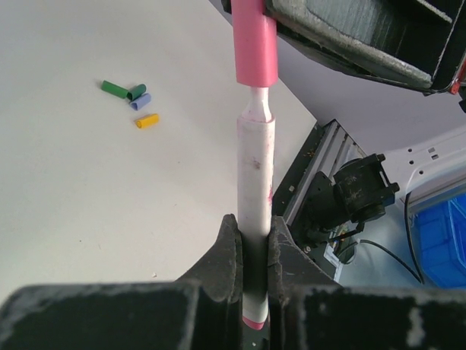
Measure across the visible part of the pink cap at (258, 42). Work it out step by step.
True span ≈ 1.1 cm
Edges: (234, 44), (276, 41)
Span in pixels = √((276 - 234)² + (44 - 41)²) = 42 px
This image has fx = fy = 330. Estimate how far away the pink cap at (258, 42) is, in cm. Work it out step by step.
Depth = focal length × true span / span in pixels = 330 × 1.1 / 42 = 8.6 cm
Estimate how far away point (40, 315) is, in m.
0.03
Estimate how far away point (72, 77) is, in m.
0.39
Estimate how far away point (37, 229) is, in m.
0.29
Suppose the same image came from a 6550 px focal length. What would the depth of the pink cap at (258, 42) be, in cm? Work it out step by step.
Depth = focal length × true span / span in pixels = 6550 × 1.1 / 42 = 171.5 cm
